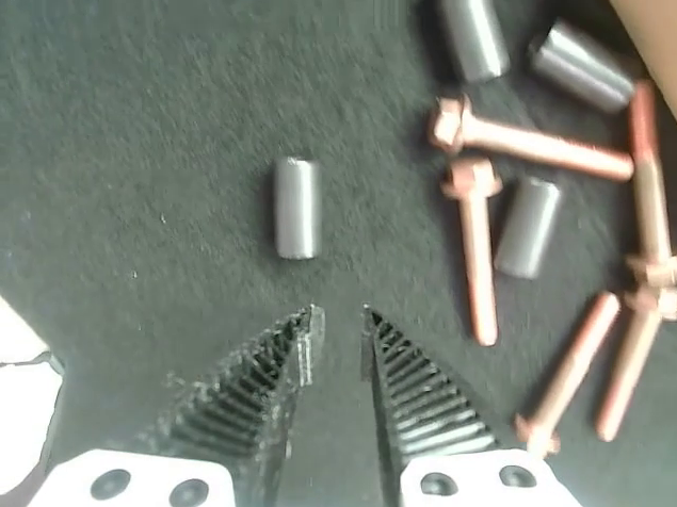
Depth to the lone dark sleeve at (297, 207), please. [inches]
6.9 inches
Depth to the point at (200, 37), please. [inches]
6.3 inches
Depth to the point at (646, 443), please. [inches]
8.4 inches
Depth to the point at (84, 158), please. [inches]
6.9 inches
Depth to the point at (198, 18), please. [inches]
6.2 inches
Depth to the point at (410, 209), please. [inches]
7.1 inches
